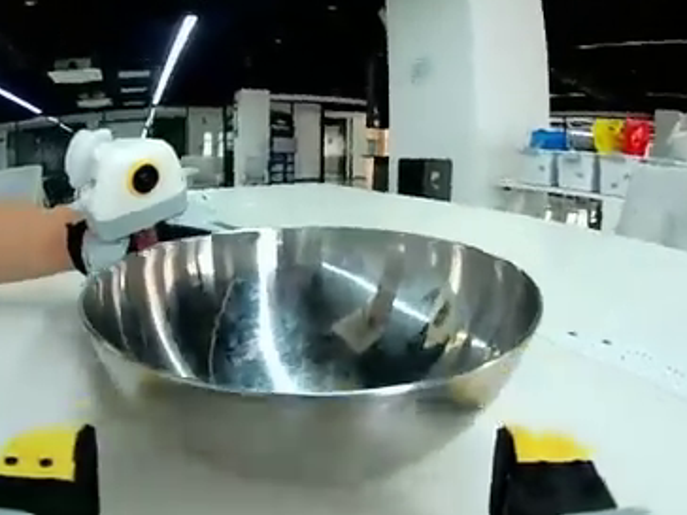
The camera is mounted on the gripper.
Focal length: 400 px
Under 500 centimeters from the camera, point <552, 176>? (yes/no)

Yes.

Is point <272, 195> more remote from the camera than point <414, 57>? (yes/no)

No.

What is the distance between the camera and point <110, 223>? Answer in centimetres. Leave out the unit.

25

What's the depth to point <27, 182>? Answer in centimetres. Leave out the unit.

93

